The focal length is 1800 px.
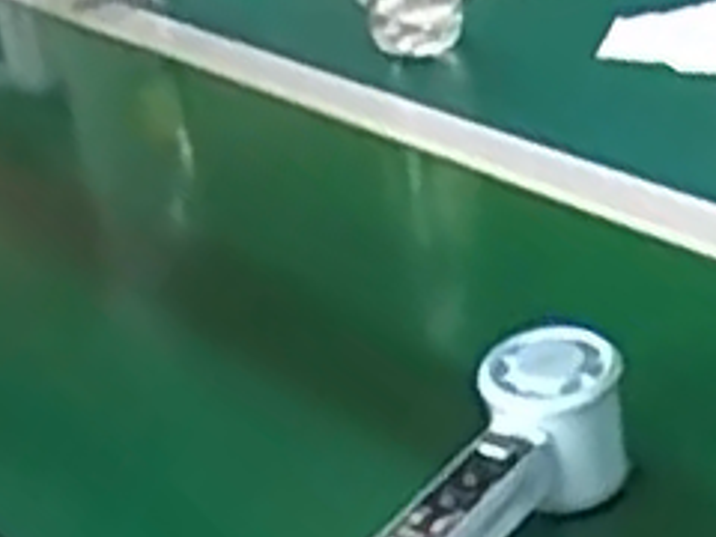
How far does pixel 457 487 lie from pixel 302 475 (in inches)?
39.53

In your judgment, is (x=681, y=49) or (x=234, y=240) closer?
(x=681, y=49)

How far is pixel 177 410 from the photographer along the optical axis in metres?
1.728

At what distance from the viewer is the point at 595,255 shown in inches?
52.07

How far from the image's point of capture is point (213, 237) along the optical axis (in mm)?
1643

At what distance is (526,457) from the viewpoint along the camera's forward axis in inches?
28.55

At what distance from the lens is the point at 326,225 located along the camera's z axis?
63.40 inches

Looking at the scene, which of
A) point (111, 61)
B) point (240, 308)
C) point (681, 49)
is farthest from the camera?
point (240, 308)

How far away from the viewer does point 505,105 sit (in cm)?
124.0

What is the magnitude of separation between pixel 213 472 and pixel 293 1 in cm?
47.7

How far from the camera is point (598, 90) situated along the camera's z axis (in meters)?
1.227

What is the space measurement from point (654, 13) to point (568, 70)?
0.090 metres

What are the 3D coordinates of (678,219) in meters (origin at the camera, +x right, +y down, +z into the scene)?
(0.172, -0.026, 0.961)

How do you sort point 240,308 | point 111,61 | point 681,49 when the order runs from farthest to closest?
1. point 240,308
2. point 111,61
3. point 681,49

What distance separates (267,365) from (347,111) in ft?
1.544

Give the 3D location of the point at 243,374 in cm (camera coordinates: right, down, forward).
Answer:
(-10.8, 10.0, 170.3)

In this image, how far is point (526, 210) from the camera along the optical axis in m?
1.325

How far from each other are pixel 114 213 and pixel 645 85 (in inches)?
22.58

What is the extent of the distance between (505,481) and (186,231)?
95.1cm

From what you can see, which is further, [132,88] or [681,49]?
[132,88]

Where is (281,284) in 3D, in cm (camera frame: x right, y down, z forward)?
(-7.0, 1.5, 167.2)

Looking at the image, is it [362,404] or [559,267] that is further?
[362,404]

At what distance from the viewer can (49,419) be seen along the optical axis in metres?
1.738
